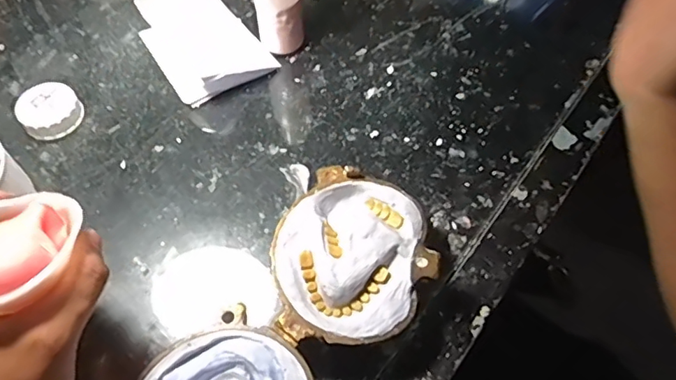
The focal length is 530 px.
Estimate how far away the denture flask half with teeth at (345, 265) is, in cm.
32.7
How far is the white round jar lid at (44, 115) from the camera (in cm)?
41.0
